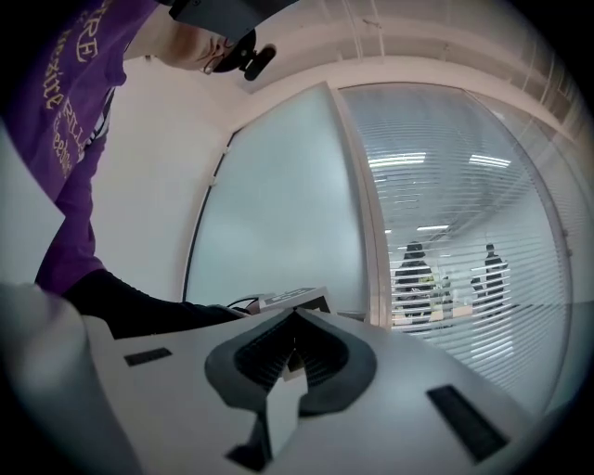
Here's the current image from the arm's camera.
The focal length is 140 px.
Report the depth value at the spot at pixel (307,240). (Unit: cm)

42.5 cm from the camera.

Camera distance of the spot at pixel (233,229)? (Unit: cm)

Approximately 57.4 cm.

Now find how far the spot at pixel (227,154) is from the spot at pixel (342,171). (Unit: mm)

Around 870 mm, point to point.

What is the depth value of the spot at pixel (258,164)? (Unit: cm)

Estimated at 65.1 cm.

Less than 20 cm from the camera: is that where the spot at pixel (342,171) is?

no

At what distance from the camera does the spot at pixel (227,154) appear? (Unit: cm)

Somewhere near 86.9 cm.

